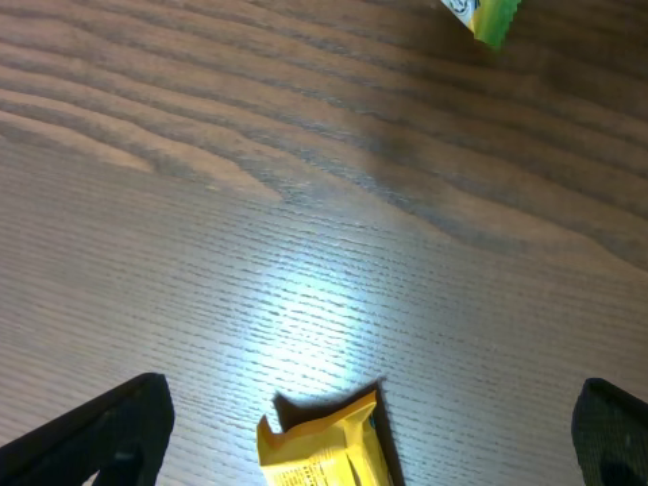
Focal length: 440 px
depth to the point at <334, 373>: 20.5 cm
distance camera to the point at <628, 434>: 7.0 cm
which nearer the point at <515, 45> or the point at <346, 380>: the point at <515, 45>
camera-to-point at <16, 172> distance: 22.0 cm
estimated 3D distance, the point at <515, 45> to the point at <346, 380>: 15.8 cm
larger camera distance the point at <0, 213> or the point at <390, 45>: the point at <0, 213>
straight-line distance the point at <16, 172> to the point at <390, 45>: 18.2 cm
